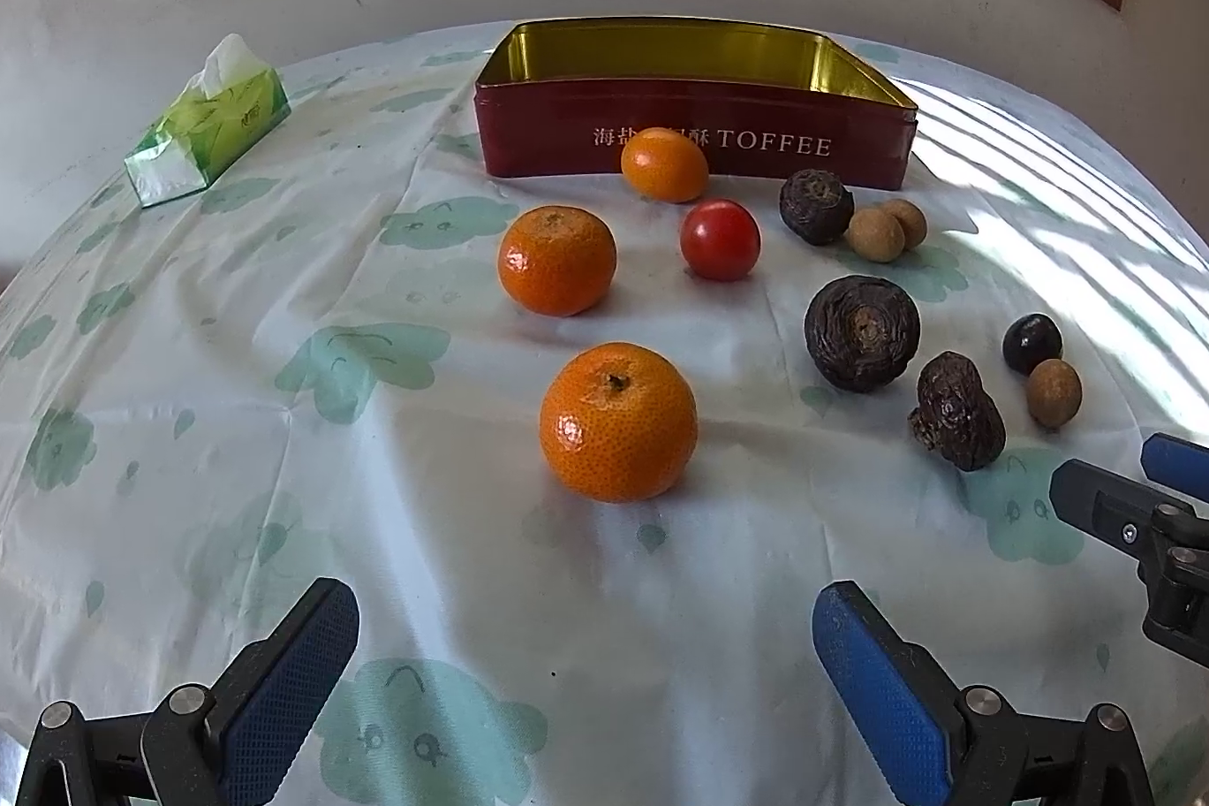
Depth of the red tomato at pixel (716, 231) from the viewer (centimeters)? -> approximately 18.1 centimeters
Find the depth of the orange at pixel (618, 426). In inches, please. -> approximately 5.0 inches
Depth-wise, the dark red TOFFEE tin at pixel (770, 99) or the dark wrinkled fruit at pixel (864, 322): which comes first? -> the dark wrinkled fruit
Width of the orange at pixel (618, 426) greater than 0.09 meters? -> nope
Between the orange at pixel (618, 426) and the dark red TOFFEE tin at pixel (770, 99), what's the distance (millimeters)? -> approximately 197 millimeters
